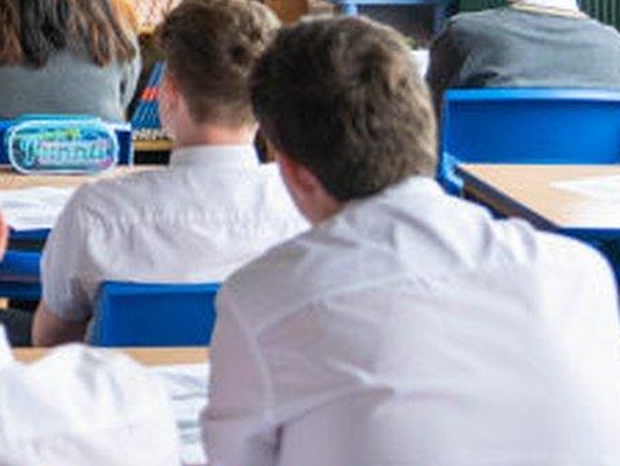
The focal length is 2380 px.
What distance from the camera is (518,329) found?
2442mm

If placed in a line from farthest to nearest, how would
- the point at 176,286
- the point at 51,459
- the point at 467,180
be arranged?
1. the point at 467,180
2. the point at 176,286
3. the point at 51,459

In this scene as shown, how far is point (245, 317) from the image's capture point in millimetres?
2505

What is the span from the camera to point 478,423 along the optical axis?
2.41m

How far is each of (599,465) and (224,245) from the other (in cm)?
146

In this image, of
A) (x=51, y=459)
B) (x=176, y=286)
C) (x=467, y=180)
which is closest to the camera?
(x=51, y=459)

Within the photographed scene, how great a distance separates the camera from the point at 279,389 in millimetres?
2486

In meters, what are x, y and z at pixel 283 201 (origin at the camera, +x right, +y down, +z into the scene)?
(-0.04, -0.05, 3.83)

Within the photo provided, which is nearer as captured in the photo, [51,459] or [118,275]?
[51,459]

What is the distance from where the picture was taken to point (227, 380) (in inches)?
99.4

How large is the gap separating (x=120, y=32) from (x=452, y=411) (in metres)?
3.60

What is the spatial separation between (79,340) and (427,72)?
255 cm

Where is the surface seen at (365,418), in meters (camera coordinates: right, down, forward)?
(0.06, 0.19, 2.42)

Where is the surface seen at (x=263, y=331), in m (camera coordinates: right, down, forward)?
(-0.05, 0.10, 2.48)

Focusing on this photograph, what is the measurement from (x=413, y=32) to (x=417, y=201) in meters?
6.93

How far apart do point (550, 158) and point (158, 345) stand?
231 cm

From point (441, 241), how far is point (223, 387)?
28 cm

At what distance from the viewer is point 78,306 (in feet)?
12.7

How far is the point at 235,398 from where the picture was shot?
8.23 feet

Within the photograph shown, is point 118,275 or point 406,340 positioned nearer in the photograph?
point 406,340

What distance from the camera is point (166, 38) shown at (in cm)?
394

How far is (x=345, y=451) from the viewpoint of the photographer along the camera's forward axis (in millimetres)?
2429

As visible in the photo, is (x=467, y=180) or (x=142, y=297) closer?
(x=142, y=297)
